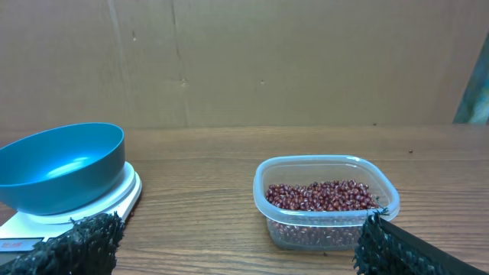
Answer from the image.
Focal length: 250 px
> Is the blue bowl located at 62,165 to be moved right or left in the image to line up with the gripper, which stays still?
right
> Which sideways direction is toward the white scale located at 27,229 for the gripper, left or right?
left
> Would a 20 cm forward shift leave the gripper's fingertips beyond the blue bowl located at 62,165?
no
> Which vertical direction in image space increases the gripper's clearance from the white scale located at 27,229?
up
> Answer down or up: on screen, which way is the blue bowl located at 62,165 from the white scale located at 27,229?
up
